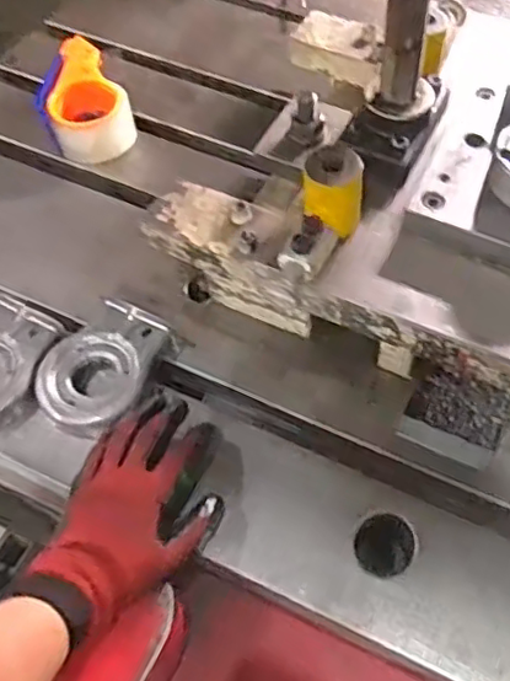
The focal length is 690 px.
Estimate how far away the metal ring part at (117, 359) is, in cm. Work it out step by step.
Edge pixels: (147, 312), (50, 420)
Actual span ≈ 13.4 cm
Apparent span = √((147 − 50)² + (420 − 312)²) = 145 px
Depth = focal length × actual span / apparent span = 690 × 13.4 / 145 = 63.8 cm
